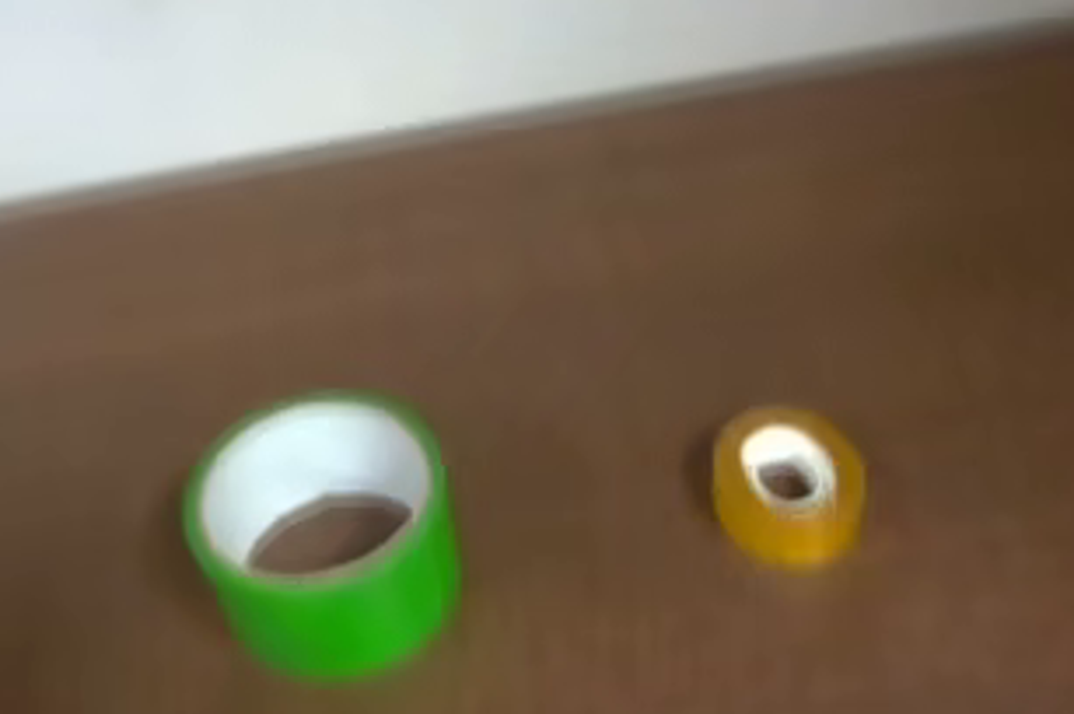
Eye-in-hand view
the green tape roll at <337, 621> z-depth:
14.5in
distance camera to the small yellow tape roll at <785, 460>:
16.5in
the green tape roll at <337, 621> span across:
3.3in
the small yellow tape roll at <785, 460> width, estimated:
2.0in
